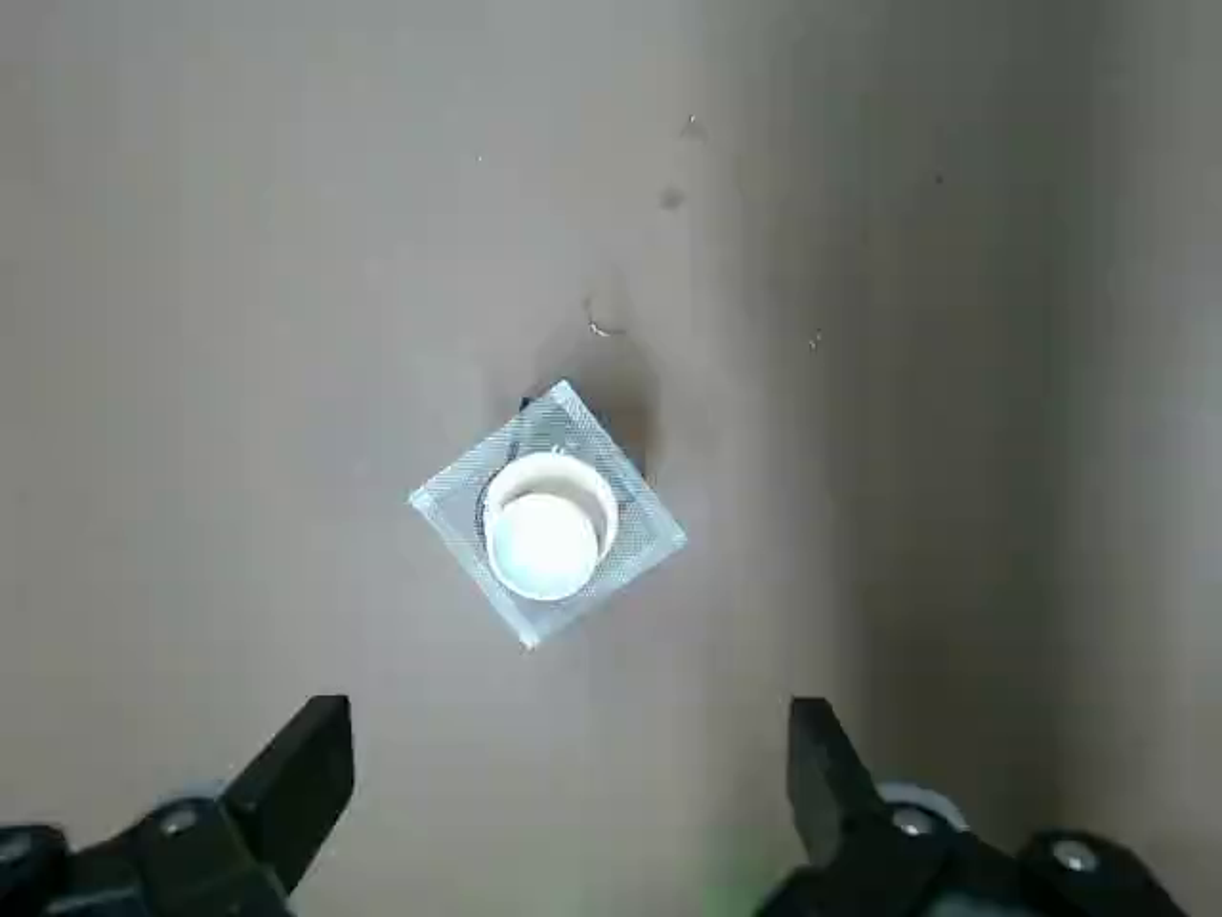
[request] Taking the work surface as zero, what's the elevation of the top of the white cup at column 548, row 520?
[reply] Its top is 6.1 inches up.
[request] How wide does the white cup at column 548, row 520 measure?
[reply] I'd estimate 3.2 inches.
